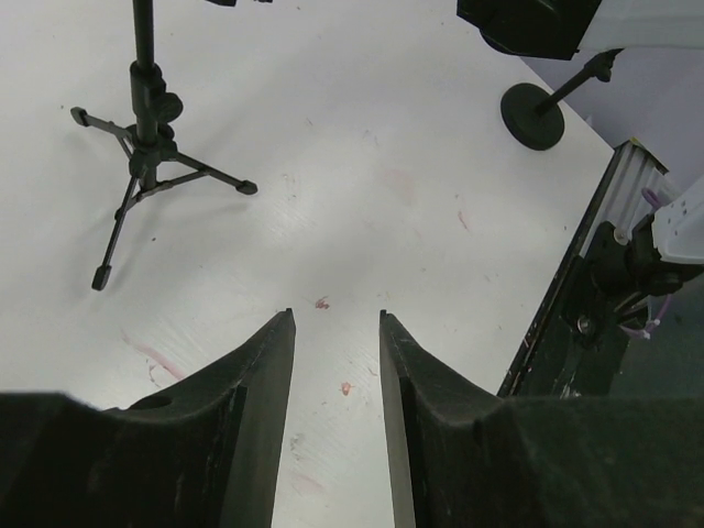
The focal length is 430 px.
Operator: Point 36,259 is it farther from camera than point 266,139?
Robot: no
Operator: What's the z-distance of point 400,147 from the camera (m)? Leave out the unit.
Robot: 0.572
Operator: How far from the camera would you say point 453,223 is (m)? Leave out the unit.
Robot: 0.569
